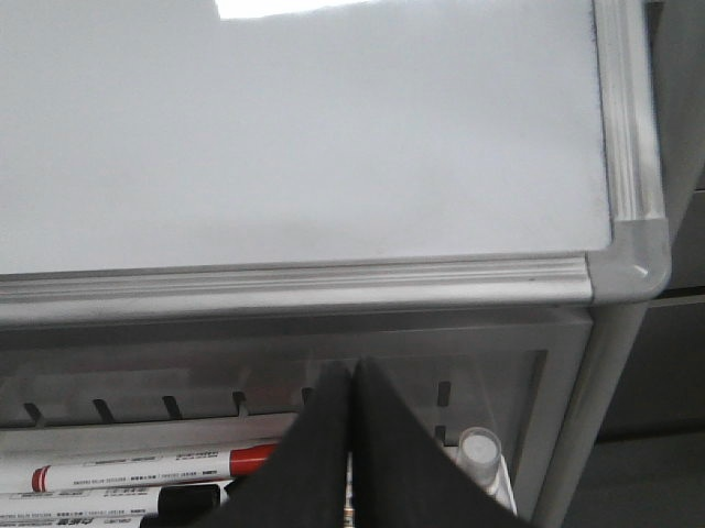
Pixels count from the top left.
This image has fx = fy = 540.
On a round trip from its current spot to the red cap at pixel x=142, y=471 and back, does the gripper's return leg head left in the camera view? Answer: no
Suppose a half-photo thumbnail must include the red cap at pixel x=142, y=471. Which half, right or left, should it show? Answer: left
